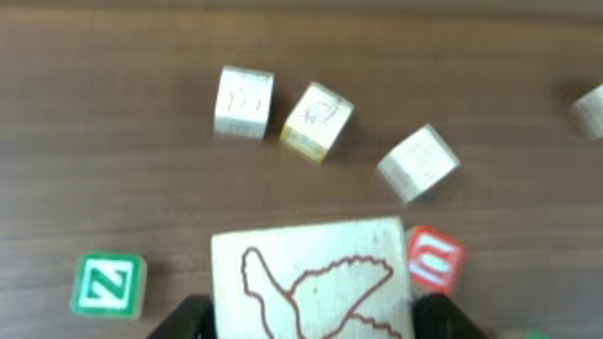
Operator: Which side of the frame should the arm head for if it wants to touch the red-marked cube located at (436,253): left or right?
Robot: Right
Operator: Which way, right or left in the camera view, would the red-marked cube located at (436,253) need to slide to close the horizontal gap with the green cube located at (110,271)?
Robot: Left
